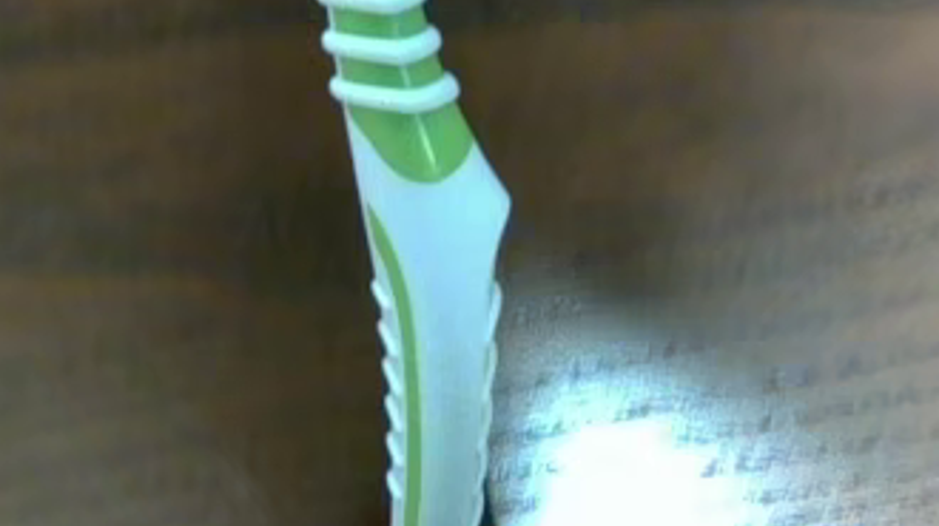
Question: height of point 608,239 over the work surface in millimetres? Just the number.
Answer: 0

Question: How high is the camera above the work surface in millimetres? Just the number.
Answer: 77

